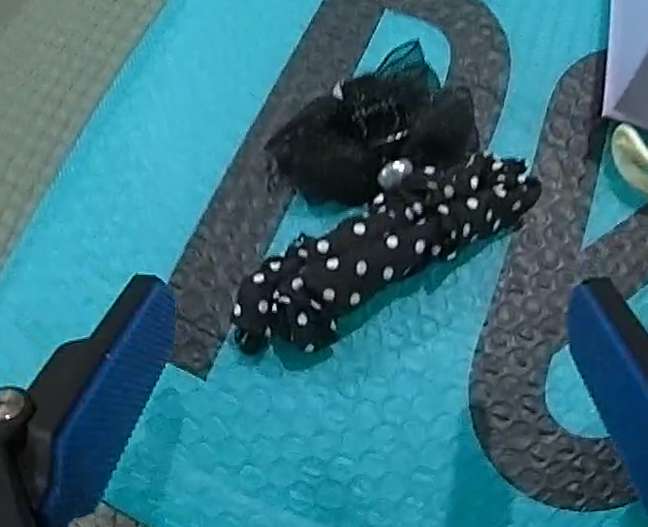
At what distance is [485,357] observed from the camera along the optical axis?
0.178 m

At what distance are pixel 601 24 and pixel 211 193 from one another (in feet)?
0.547

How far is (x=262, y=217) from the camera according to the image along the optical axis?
0.194 m

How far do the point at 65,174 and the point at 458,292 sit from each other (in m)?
0.146

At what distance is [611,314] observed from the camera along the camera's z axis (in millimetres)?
98

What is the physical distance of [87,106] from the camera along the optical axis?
8.54 inches

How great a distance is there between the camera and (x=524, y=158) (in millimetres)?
195

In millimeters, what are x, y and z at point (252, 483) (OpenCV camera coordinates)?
(-22, 67, 171)

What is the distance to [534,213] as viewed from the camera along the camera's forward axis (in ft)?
0.623

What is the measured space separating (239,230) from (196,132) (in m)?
0.042

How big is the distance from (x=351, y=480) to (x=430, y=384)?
0.125ft

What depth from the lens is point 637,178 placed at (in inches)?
7.24

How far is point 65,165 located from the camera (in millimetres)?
208

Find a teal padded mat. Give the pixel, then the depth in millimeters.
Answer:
(239, 39), 216 millimeters

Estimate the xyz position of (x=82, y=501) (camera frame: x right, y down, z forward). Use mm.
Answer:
(-36, 37, 80)

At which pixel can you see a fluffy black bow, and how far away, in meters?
[375, 116], 0.177 meters

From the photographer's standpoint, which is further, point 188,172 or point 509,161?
point 188,172

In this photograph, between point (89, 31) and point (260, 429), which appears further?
point (89, 31)

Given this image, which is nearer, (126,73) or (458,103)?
(458,103)
